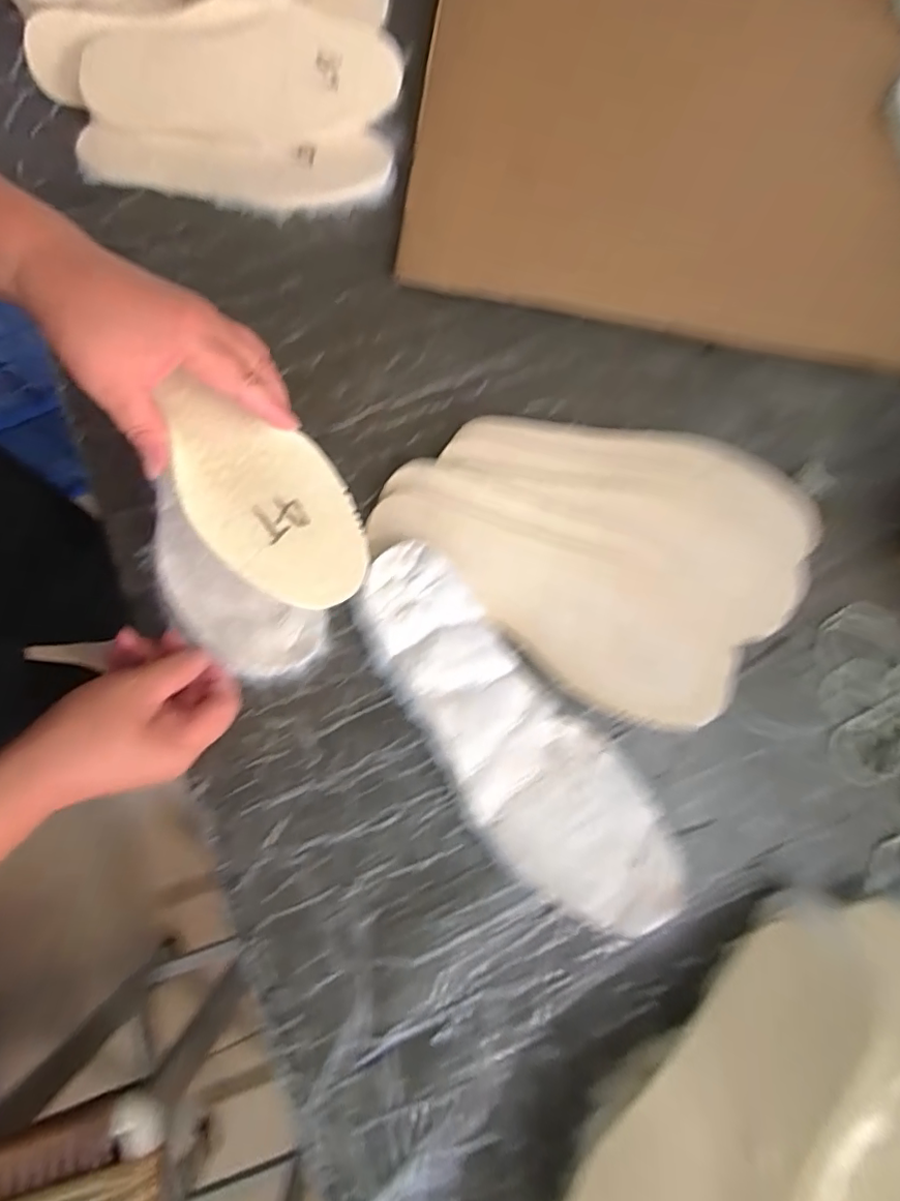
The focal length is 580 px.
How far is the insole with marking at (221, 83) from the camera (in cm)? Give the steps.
Edges: (78, 76), (403, 76)
Real size ~ 27.4 cm
Size in pixels = 403 - 78 = 325 px
Distance from the camera = focal length * real size / size in pixels = 580 * 27.4 / 325 = 48.9 cm
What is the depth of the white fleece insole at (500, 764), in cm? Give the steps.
Edges: (366, 573), (674, 918)
Real size ~ 29.1 cm
Size in pixels = sqrt((674 - 366)**2 + (918 - 573)**2) = 462 px
Distance from the camera = focal length * real size / size in pixels = 580 * 29.1 / 462 = 36.5 cm
